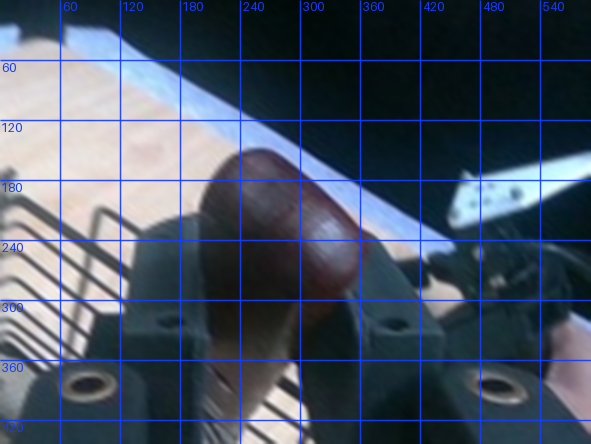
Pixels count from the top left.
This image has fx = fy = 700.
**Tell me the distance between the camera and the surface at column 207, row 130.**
The range from the camera to the surface at column 207, row 130 is 0.62 meters.

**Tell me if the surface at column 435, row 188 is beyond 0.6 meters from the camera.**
yes

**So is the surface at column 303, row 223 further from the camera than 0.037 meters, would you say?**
yes

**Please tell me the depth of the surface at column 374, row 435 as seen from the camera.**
The distance between the lens and the surface at column 374, row 435 is 0.08 meters.

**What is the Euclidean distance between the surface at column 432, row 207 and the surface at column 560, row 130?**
The Euclidean distance from the surface at column 432, row 207 to the surface at column 560, row 130 measures 0.27 meters.

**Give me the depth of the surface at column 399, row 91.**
In camera coordinates, the surface at column 399, row 91 has a depth of 1.35 meters.

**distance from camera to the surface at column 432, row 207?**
From the look of it, the surface at column 432, row 207 is 1.40 meters from the camera.

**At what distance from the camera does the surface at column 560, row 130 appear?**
Seen from the camera, the surface at column 560, row 130 lies at a depth of 1.24 meters.

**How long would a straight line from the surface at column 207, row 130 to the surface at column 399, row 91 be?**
The estimated distance from the surface at column 399, row 91 to the surface at column 207, row 130 is 0.79 meters.

